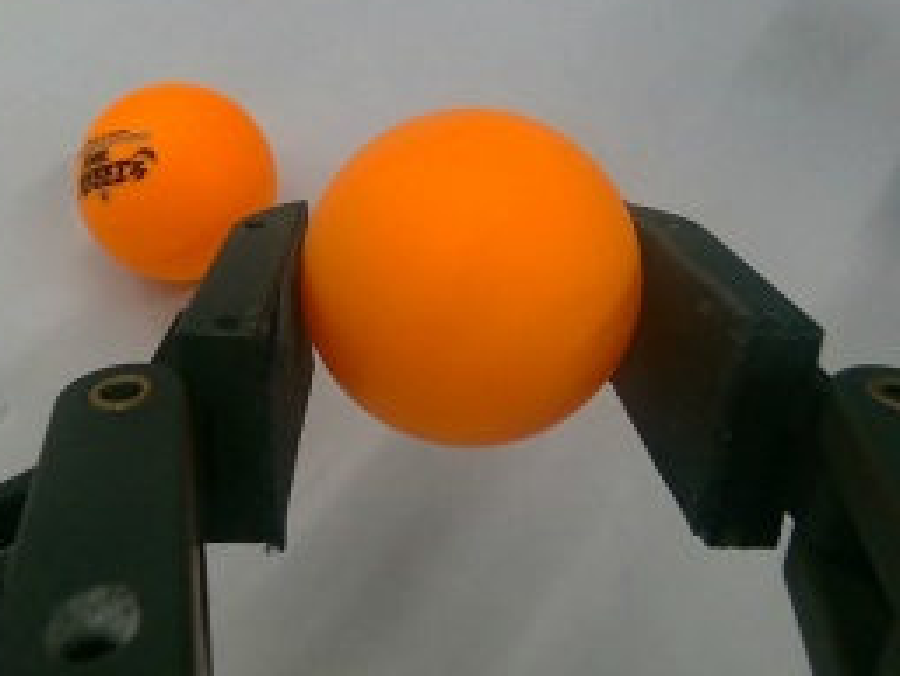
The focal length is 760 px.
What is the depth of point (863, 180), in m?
0.20
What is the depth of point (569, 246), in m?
0.07
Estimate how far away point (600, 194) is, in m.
0.08
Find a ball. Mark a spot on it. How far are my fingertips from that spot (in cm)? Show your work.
Where the fingertips would meet: at (449, 269), depth ≈ 11.2 cm
Ball: at (471, 246), depth ≈ 7.3 cm
Forward = object depth - fingertip depth = 7.3 - 11.2 = -3.9 cm
Right of the fingertips ≈ -0.1 cm
Down from the fingertips ≈ -0.3 cm
Distance = √(forward² + right² + down²) = √((-3.9)² + (-0.1)² + (-0.3)²) = 3.9 cm
